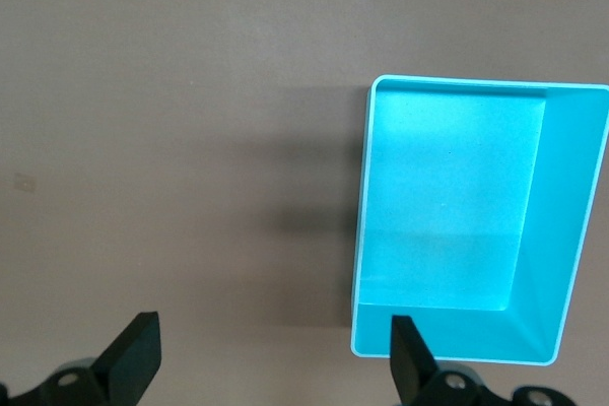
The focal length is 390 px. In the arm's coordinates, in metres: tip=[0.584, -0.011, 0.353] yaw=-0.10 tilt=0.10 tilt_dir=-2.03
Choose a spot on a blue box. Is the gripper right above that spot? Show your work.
Blue box: pixel (479, 175)
Going straight down, the gripper lands at: (303, 172)
Gap right in the picture ≈ 0.231 m
Gap up in the picture ≈ -0.005 m
Picture right, in the arm's axes = (cos(yaw), sin(yaw)) = (cos(-0.10), sin(-0.10)) = (0.995, -0.100)
Picture up, in the arm's axes = (-sin(yaw), cos(yaw)) = (0.100, 0.995)
Move = gap right · picture right + gap up · picture up = 0.231 · (0.995, -0.100) + (-0.005) · (0.100, 0.995) = (0.229, -0.028) m
Target = tip + move = (0.584, -0.011) + (0.229, -0.028) = (0.813, -0.039) m
Distance to move = √(0.229² + (-0.028)²) = 0.231 m
Lined up (within 0.02 m)? 0.231 ≥ 0.02, so no
